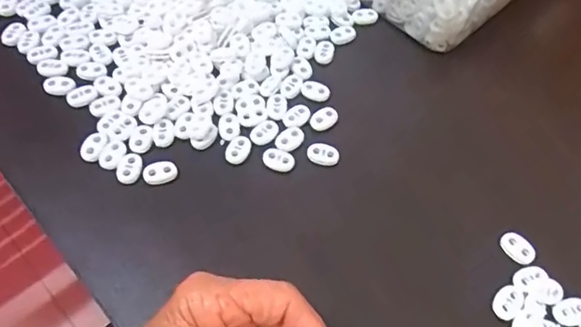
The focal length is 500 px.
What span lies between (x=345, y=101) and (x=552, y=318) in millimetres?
204

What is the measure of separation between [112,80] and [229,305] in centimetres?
22.8

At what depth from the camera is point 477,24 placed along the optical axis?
1.384ft

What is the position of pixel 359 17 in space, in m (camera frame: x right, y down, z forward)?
(0.060, -0.128, 0.440)

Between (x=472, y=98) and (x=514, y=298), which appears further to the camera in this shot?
(x=472, y=98)

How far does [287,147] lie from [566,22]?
0.980ft

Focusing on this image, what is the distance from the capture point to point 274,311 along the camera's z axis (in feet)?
0.795

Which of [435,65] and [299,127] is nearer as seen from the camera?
[299,127]

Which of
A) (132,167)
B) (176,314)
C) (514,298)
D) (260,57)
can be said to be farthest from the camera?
(260,57)

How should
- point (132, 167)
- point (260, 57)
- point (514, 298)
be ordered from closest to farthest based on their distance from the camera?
point (514, 298), point (132, 167), point (260, 57)

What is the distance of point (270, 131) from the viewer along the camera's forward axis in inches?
14.49

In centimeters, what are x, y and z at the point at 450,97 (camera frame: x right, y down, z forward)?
(13.2, -5.5, 41.5)

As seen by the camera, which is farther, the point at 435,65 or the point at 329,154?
the point at 435,65

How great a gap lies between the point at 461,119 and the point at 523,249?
0.395 ft

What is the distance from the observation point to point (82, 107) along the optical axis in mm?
378

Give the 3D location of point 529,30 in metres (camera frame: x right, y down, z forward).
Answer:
(0.217, -0.121, 0.457)

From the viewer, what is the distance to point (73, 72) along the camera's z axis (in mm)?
392

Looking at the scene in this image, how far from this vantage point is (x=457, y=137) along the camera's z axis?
1.286 feet

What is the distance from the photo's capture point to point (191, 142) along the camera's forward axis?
0.360 metres

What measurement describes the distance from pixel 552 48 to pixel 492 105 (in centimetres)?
9.3

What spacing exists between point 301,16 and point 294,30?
0.017m

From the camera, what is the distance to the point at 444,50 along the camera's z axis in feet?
1.406

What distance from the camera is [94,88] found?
384 millimetres
